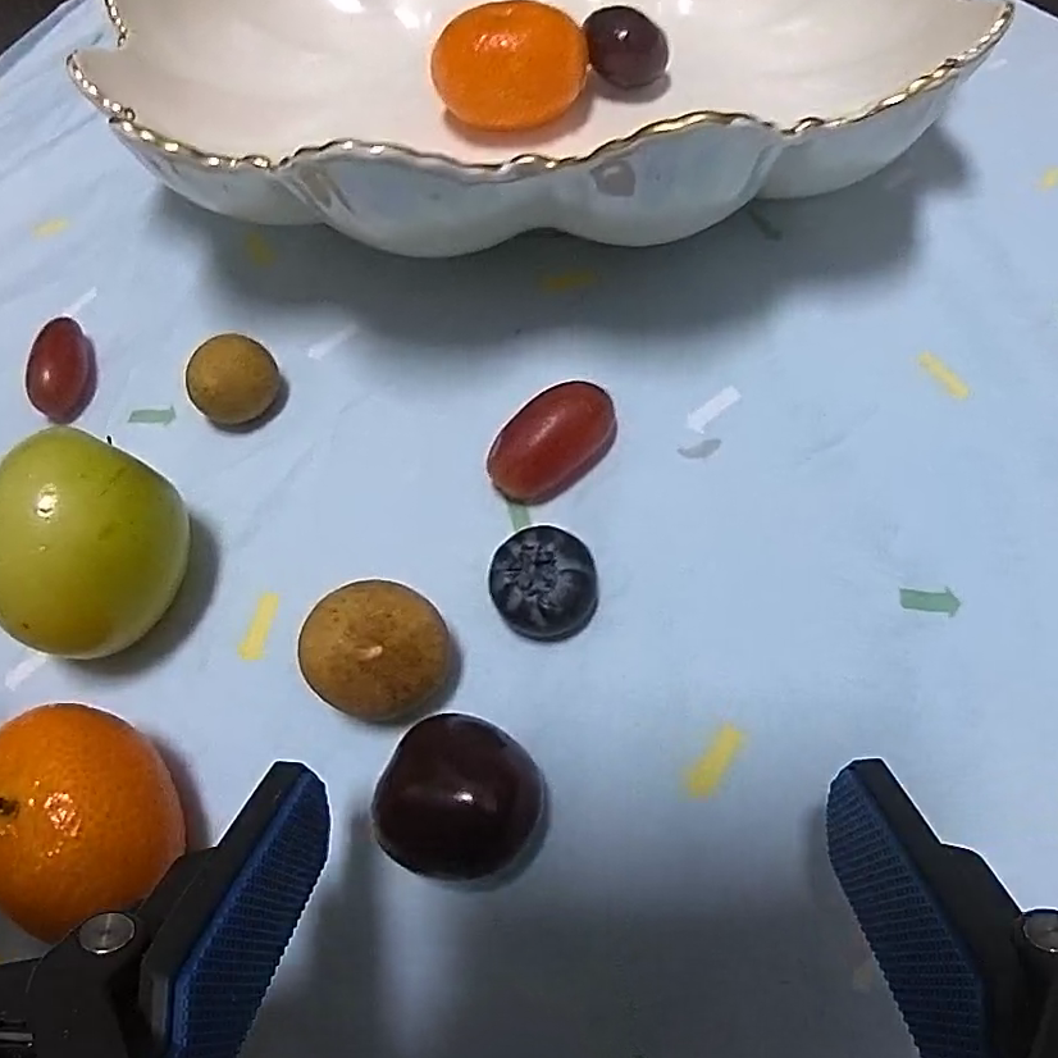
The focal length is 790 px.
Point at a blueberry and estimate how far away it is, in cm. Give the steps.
Location: (539, 580)
Endpoints: (542, 525), (542, 639)
Size in pixels = 639 - 525 = 114 px
Real size ≈ 2.2 cm
Distance = focal length * real size / size in pixels = 790 * 2.2 / 114 = 15.2 cm
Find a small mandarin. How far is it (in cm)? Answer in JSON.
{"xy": [504, 60], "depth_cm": 19.1}
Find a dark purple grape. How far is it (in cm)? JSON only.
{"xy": [625, 49], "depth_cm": 20.5}
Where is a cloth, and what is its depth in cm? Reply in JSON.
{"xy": [910, 500], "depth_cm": 16.5}
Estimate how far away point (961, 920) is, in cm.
7.5
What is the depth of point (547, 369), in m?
0.19
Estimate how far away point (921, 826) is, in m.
0.09
